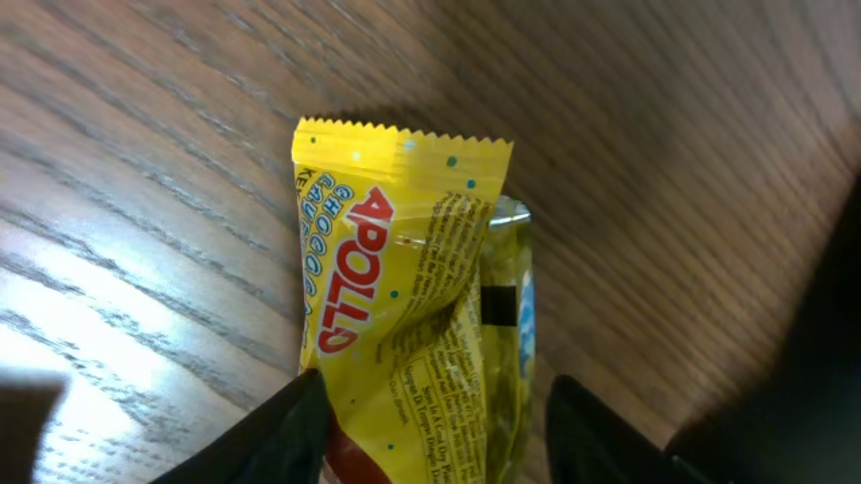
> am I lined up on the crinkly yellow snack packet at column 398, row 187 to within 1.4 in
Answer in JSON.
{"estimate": false}
